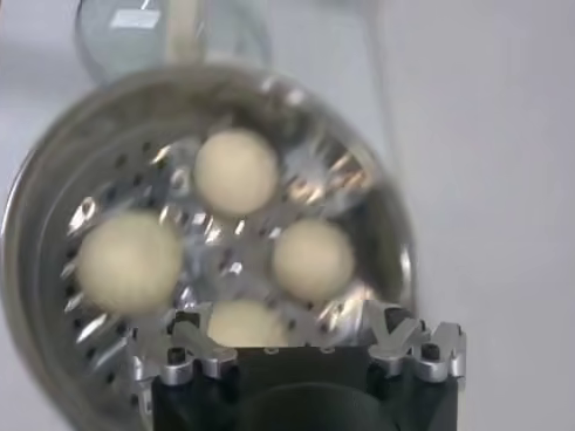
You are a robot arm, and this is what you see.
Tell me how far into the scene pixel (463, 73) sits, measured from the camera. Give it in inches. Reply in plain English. Pixel (463, 73) has a depth from the camera of 22.9in.
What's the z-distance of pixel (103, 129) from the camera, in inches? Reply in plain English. Relative to the camera, pixel (103, 129) sits at a depth of 11.9in.
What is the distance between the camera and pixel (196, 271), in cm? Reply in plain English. From the viewpoint of this photo, pixel (196, 271) is 32.3cm away.
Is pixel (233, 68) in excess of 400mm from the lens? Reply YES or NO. NO
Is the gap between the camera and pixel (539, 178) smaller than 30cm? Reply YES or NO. NO
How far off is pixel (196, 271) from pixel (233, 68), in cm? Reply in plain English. distance from pixel (233, 68) to pixel (196, 271) is roughly 17.1cm
